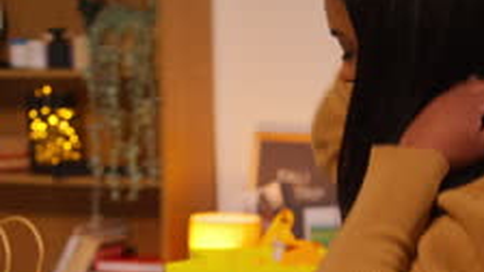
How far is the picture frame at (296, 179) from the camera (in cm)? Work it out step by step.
Endpoints: (300, 132), (300, 237)
True span ≈ 25.7 cm
Span in pixels = 237 - 132 = 105 px
Focal length ≈ 1330 px
Distance from the camera = focal length · true span / span in pixels = 1330 · 25.7 / 105 = 325.5 cm
